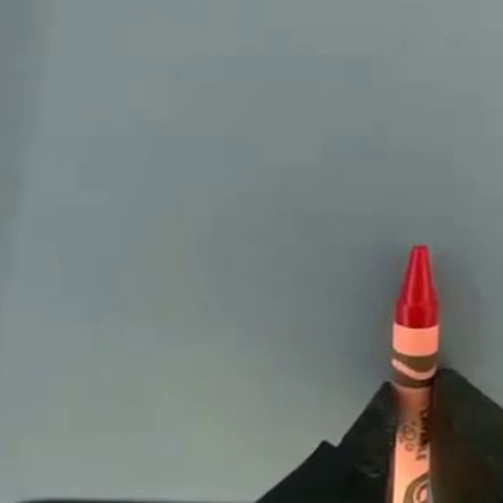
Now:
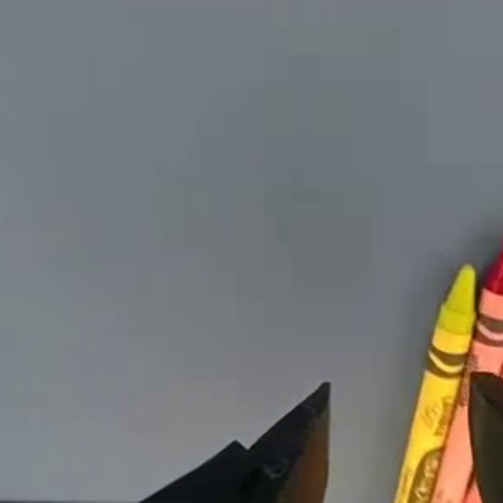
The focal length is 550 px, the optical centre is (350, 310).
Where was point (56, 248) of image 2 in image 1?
[179, 130]
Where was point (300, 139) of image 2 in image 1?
out of view
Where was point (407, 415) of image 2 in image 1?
out of view
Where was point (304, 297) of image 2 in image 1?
[478, 236]
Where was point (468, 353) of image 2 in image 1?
out of view
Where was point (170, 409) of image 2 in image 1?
[274, 360]
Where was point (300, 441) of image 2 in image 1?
on the gripper
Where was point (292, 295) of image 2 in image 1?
[464, 232]
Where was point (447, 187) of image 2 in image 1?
out of view
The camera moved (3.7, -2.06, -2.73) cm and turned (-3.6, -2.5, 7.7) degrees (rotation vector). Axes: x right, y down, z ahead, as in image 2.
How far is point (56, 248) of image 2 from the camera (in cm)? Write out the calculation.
Same point in image 1: (179, 130)
Lens distortion: small
Without the rotation = (179, 130) rotated by (3.6, 2.5, -7.7) degrees = (177, 117)
Parallax in y = 117 - 248 = -131 px
Pixels from centre = 117 - 310 = -193 px
Depth = (focal length * move down - pixels from centre * move ahead) / parallax = (550 * (-2.06) - (-193) * (-2.73)) / (-131) = (-1133 - 526.89) / (-131) = -1659.89 / (-131) = 12.7 cm
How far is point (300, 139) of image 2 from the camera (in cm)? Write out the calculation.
Same point in image 1: out of view, so can't triangulate
Depth: about 11.5 cm
